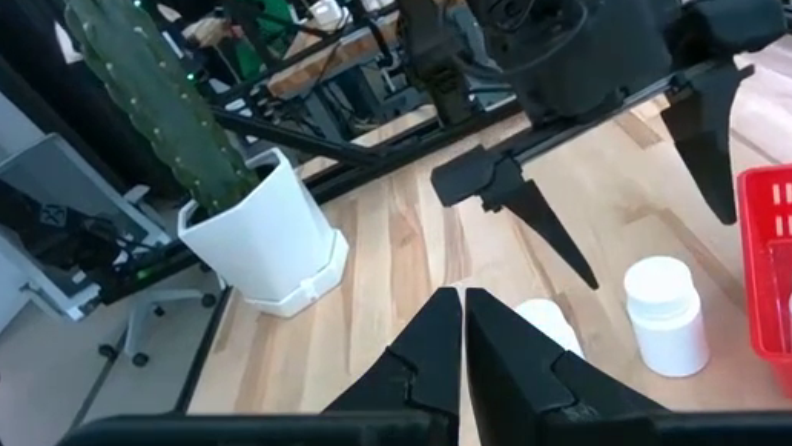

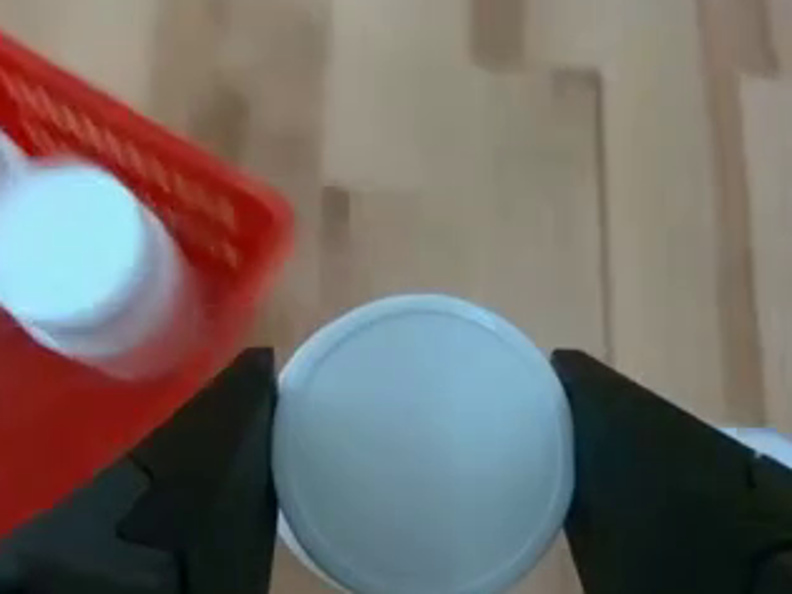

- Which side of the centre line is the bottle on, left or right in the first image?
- Right
